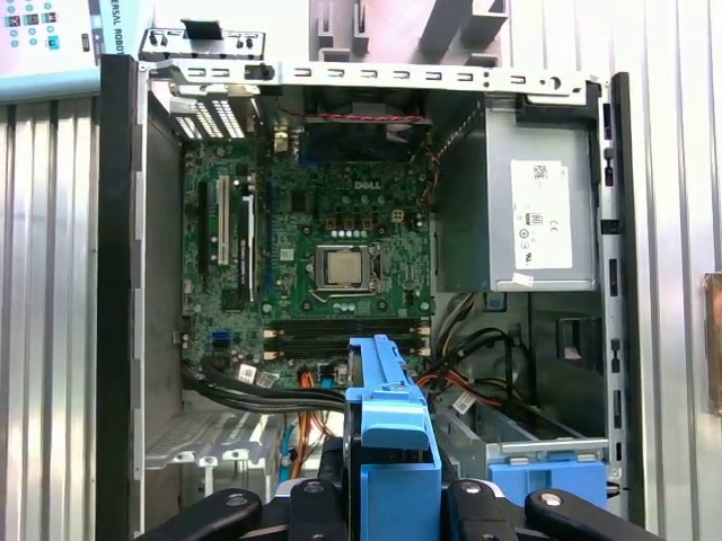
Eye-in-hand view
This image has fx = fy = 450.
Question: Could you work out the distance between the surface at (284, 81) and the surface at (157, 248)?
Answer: Straight line: 0.176m.

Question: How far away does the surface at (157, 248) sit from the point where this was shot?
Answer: I'd say 0.367m.

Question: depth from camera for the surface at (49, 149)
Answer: 0.442m from the camera.

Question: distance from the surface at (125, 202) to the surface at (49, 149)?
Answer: approx 0.246m

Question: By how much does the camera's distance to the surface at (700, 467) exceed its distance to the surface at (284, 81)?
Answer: The surface at (700, 467) is 0.200m farther back.

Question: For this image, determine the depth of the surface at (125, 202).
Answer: Its depth is about 0.278m.

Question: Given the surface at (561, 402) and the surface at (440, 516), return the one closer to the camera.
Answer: The closer one is the surface at (440, 516).

